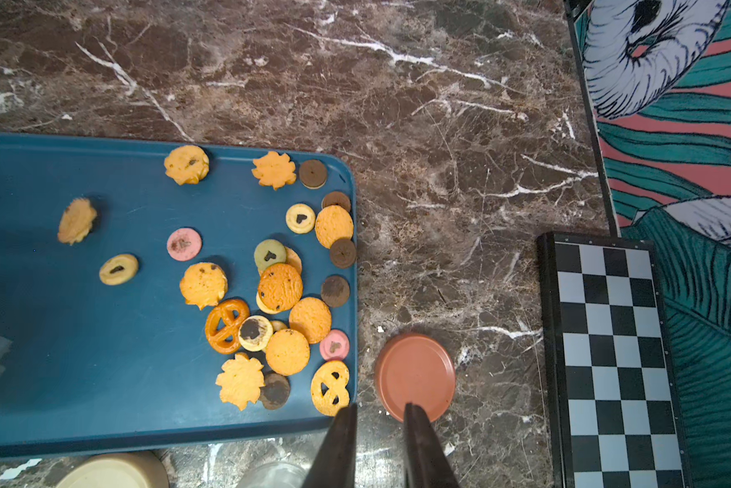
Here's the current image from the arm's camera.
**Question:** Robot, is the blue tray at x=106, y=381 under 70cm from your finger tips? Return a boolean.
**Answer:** True

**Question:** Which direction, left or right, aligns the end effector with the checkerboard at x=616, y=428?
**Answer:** Right

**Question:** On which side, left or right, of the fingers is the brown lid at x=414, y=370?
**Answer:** Right

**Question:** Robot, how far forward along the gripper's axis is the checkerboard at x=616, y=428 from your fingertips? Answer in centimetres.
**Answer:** Roughly 13.0cm

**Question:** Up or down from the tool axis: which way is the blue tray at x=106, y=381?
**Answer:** Down

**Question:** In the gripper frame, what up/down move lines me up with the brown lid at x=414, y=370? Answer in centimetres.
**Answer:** Down: 13.3cm

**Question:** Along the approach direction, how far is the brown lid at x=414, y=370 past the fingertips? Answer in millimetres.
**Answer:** Roughly 147mm

